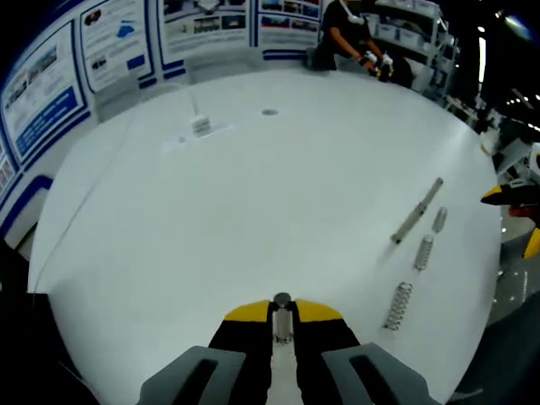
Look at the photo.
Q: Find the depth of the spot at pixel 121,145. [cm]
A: Approx. 37.4 cm.
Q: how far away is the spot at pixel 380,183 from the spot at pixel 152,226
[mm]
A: Approx. 334 mm.
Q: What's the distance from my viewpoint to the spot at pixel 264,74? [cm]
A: Approx. 80.4 cm.
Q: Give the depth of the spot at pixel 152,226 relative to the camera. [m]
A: Approx. 0.214 m.
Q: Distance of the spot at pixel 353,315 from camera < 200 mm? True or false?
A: True.
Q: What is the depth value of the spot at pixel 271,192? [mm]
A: Approx. 250 mm.
